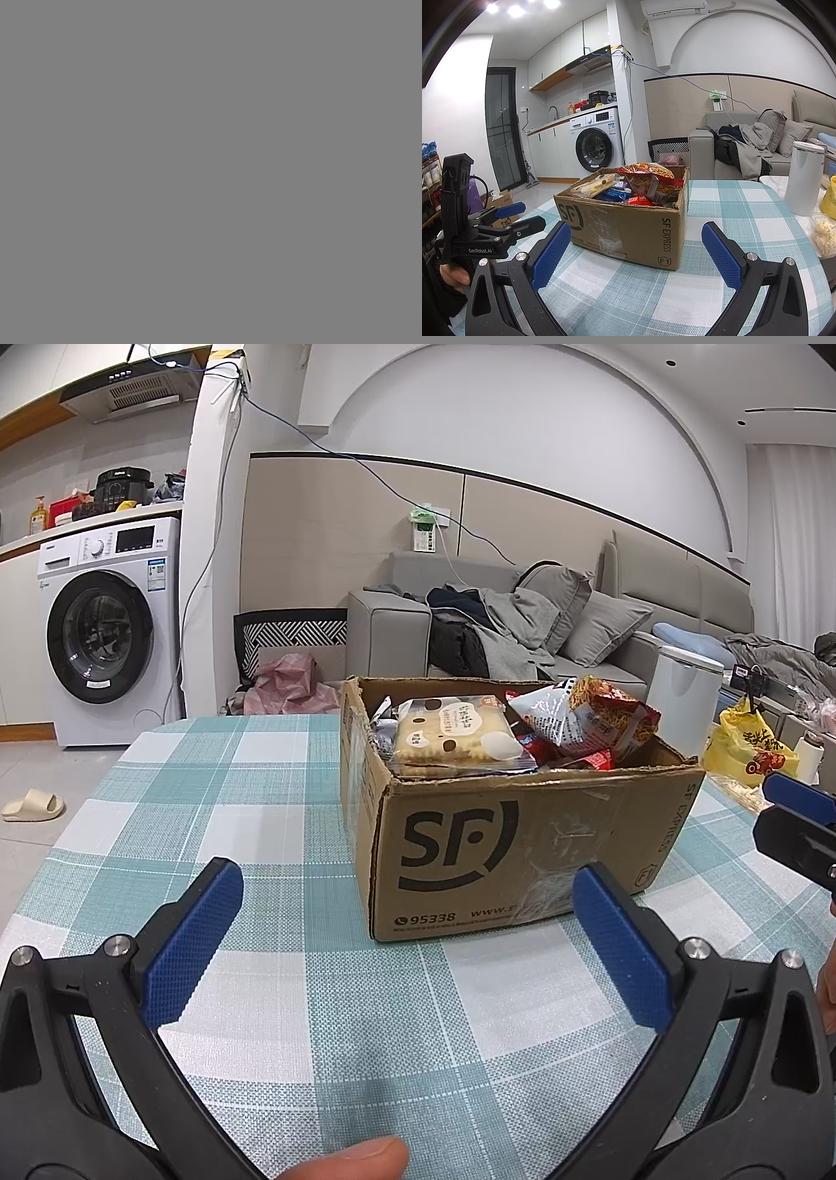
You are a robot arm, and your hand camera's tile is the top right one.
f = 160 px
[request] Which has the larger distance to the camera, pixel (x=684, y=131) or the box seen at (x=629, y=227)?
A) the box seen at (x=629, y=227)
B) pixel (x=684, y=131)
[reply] B) pixel (x=684, y=131)
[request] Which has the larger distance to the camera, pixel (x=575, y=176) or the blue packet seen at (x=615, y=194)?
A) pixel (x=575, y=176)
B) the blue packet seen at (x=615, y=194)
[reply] A) pixel (x=575, y=176)
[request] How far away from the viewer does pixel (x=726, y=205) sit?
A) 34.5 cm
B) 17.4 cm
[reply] A) 34.5 cm
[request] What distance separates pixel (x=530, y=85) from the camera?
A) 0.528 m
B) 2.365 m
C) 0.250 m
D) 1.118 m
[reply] B) 2.365 m
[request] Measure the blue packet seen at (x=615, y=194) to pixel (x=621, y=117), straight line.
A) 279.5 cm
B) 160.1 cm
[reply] B) 160.1 cm
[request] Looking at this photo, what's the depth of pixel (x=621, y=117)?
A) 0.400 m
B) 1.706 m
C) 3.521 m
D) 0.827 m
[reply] B) 1.706 m
